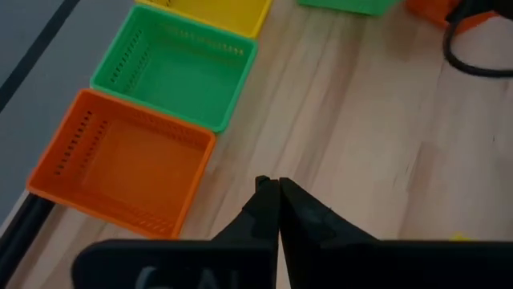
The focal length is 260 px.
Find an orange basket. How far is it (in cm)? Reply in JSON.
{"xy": [120, 168], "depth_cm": 30.4}
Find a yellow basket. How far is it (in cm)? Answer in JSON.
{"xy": [234, 15], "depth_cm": 36.2}
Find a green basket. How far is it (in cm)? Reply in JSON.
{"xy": [175, 67], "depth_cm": 33.7}
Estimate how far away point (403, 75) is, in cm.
35.3
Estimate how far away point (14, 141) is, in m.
1.15
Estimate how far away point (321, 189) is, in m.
0.31
